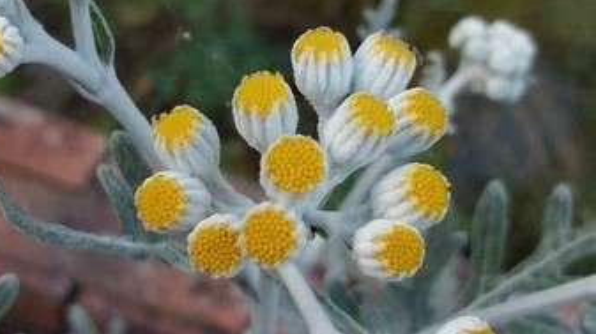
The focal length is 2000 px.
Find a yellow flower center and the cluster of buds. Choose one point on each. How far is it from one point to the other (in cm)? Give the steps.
Yellow flower center: pixel (294, 165), depth ≈ 18.9 cm
Cluster of buds: pixel (306, 163), depth ≈ 18.9 cm
Offset across the image ≈ 0.1 cm
Depth offset = 18.9 - 18.9 = 0.0 cm
Distance = sqrt(offset across the image^2 + depth offset^2) = sqrt(0.1^2 + 0.0^2) = 0.1 cm
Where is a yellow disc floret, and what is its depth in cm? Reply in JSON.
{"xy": [269, 235], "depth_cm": 18.8}
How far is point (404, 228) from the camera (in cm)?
19.0
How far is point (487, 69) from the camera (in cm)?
25.9
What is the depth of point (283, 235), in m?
0.19
